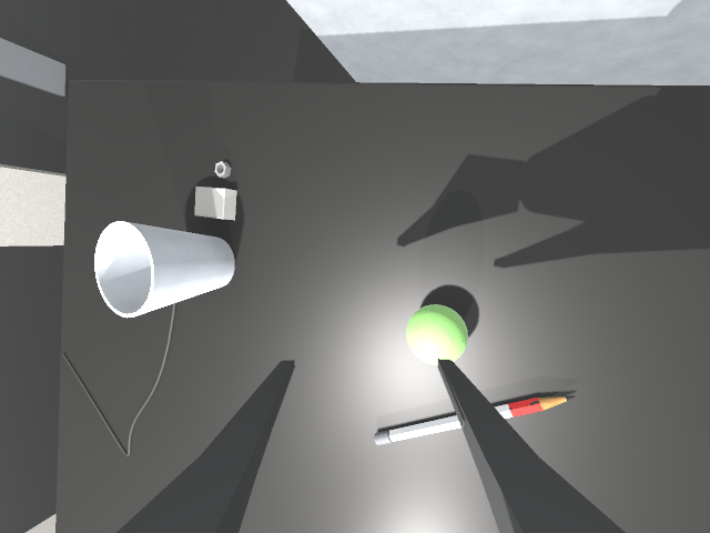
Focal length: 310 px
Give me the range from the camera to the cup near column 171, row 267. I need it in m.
Approximately 0.232m.

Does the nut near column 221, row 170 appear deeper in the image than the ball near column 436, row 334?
Yes

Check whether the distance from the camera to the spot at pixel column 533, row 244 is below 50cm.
Yes

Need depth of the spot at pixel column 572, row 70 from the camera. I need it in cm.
Somewhere near 75.1cm.

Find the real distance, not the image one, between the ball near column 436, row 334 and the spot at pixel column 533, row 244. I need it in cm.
Straight line: 8.6cm.

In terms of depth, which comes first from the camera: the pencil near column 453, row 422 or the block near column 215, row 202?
The pencil is nearer.

